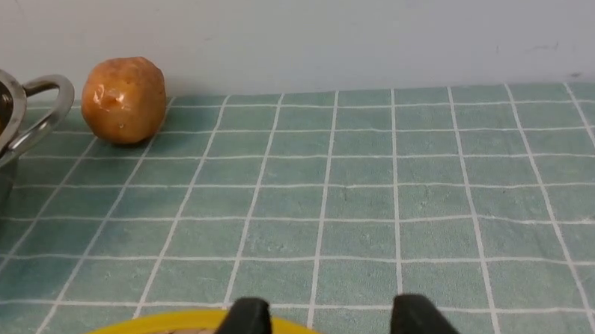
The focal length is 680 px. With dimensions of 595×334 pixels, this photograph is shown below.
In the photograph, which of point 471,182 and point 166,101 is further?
point 166,101

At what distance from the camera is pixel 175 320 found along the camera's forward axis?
0.322 meters

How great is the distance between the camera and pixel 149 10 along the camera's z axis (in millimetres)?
528

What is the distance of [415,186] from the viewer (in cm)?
42.6

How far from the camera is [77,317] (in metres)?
0.357

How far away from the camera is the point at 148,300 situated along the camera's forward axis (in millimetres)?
362

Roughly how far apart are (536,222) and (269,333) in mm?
308

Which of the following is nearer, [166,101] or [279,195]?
[279,195]

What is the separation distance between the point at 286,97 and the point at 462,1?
15.7 cm

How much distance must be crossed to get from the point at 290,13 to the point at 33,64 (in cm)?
22.2

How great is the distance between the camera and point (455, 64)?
1.734 ft

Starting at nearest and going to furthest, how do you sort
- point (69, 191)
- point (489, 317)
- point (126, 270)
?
point (489, 317), point (126, 270), point (69, 191)

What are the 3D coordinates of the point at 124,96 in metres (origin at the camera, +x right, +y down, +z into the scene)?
(-0.121, -0.050, 0.478)

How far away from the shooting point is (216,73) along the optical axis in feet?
1.823

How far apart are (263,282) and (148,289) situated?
0.207 ft

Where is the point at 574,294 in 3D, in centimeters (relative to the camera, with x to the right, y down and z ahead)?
(13.4, 6.2, 32.8)

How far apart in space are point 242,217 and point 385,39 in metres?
0.195

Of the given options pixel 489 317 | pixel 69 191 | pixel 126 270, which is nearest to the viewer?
pixel 489 317

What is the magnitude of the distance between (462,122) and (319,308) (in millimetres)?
213

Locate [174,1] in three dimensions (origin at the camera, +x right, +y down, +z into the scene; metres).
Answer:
(-0.094, -0.127, 0.521)

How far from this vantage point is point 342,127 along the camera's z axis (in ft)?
1.654

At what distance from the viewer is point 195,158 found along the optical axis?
490 millimetres

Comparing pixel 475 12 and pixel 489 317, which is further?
pixel 475 12
